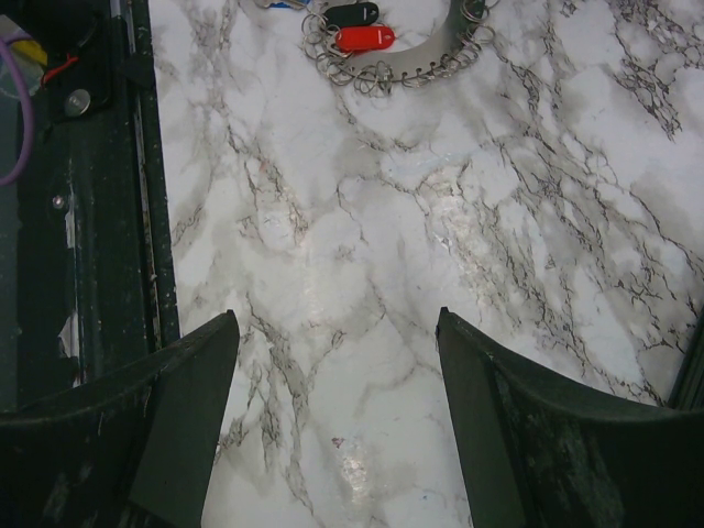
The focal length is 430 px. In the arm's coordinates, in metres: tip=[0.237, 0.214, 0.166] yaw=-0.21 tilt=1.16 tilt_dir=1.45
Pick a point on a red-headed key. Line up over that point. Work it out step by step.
Red-headed key: at (372, 37)
Going straight down, the gripper lands at: (393, 355)
Error right in the picture ≈ -0.006 m
Error up in the picture ≈ 0.255 m
Picture right, in the arm's axes = (cos(yaw), sin(yaw)) = (cos(-0.21), sin(-0.21)) = (0.978, -0.208)
Picture up, in the arm's axes = (-sin(yaw), cos(yaw)) = (0.208, 0.978)
Move = error right · picture right + error up · picture up = -0.006 · (0.978, -0.208) + 0.255 · (0.208, 0.978) = (0.047, 0.251) m
Goal = tip + move = (0.237, 0.214) + (0.047, 0.251) = (0.284, 0.465) m
Distance to move = √(0.047² + 0.251²) = 0.255 m
Lined up to begin with (within 0.02 m)? 0.255 ≥ 0.02, so no
